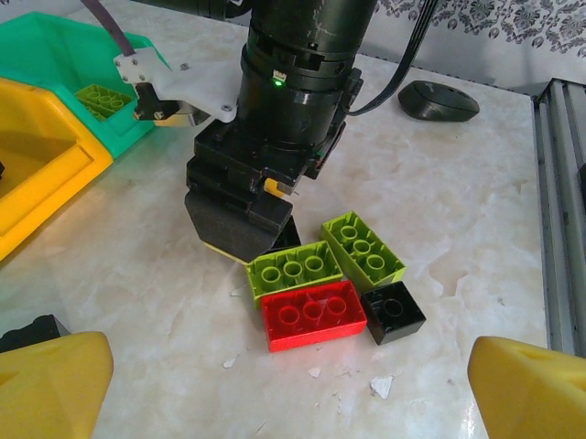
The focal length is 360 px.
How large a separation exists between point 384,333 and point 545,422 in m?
0.159

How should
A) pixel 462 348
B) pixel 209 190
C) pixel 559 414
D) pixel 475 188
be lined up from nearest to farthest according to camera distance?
pixel 559 414 → pixel 209 190 → pixel 462 348 → pixel 475 188

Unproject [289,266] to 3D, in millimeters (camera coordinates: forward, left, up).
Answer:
(251, -2, -31)

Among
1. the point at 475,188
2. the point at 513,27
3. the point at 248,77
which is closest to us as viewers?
the point at 248,77

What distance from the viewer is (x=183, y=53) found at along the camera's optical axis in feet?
1.668

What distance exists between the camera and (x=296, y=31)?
0.152 metres

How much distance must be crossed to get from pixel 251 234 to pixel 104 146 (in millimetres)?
177

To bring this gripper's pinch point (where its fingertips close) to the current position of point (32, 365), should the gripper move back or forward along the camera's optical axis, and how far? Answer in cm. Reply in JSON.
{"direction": "back", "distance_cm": 2.2}

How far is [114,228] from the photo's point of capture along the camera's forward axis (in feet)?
0.969

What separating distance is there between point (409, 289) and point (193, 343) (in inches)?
6.36

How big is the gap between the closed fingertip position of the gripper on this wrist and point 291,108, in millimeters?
123

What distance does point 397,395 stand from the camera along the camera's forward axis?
22.2 cm

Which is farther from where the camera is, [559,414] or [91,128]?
[91,128]

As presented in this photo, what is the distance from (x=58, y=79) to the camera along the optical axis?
409 mm

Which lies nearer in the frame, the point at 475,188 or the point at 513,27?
the point at 475,188

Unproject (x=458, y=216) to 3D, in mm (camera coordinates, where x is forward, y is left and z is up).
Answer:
(328, -157, 6)

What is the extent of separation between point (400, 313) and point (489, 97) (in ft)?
1.274

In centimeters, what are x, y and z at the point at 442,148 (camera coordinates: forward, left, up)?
(39.5, -17.2, 8.1)

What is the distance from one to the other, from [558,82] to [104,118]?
61.0 centimetres

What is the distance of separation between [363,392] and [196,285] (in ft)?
0.444

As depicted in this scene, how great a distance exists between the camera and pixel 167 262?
0.277m

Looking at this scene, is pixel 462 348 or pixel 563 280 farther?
pixel 563 280

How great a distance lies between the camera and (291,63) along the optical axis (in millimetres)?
162

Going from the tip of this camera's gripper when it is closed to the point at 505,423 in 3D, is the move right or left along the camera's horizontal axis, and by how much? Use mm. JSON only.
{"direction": "right", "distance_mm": 49}

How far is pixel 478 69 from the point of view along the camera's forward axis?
55.5cm

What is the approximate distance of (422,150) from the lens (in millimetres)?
392

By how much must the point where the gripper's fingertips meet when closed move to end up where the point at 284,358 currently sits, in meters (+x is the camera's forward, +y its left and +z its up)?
(0.140, 0.002, -0.054)
